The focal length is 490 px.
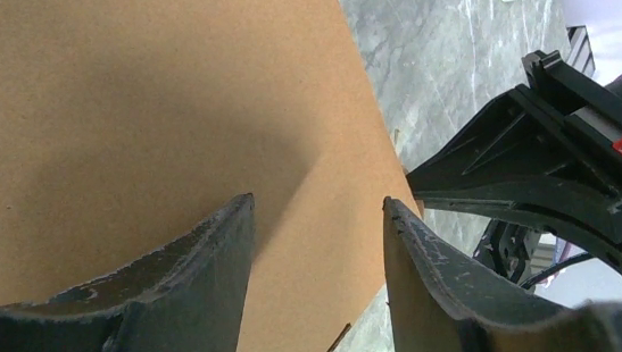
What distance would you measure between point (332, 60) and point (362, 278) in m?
0.086

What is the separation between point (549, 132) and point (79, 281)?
0.198m

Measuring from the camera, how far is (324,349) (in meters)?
0.183

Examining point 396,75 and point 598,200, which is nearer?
point 598,200

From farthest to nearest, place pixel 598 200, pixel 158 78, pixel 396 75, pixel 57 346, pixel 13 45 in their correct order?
pixel 396 75 > pixel 598 200 > pixel 158 78 > pixel 13 45 > pixel 57 346

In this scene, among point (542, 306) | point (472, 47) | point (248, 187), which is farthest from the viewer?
point (472, 47)

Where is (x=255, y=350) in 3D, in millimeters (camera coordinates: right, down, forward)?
(-17, 55, 160)

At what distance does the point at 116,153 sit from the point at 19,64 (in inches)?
1.16

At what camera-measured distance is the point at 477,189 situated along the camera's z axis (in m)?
0.243

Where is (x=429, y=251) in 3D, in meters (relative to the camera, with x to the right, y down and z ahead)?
(0.024, 0.015, 0.098)

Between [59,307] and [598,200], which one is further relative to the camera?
[598,200]

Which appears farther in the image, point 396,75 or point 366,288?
point 396,75

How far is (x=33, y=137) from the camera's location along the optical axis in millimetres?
114

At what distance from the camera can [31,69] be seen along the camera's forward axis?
0.112m

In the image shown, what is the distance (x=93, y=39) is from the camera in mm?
121

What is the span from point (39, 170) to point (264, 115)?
67 millimetres

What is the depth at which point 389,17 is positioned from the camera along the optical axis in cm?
31.6

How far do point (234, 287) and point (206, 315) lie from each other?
0.027m

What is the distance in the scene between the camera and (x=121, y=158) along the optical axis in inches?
5.03

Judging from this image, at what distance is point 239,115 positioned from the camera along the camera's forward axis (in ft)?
0.499

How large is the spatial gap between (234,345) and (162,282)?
0.160 feet

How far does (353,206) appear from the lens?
7.50 inches

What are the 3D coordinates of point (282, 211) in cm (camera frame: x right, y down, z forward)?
(-0.9, 1.2, 16.6)
